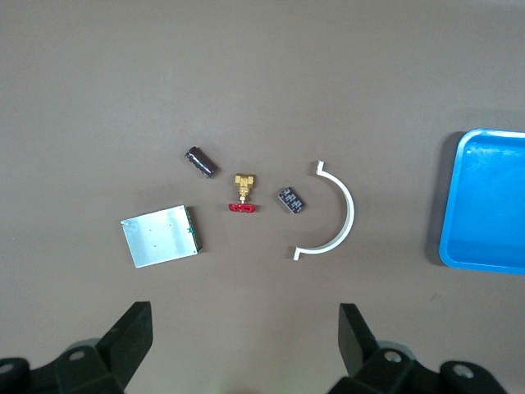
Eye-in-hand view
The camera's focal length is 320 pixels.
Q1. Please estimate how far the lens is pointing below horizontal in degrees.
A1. 82 degrees

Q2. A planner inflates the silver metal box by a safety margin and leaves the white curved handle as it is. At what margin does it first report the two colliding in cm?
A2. 18.3 cm

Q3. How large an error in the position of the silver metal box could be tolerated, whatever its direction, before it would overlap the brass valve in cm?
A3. 10.0 cm

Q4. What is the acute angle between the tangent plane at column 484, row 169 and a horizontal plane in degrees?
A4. 1 degree

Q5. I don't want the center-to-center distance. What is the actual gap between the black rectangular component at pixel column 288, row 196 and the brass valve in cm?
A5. 5.3 cm

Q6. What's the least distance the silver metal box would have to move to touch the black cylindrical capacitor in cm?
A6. 7.1 cm

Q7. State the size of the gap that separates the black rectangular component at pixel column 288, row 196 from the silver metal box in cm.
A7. 17.4 cm

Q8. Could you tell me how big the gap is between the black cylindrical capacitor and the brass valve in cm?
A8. 3.8 cm

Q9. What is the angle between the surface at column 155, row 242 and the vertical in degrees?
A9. 89 degrees

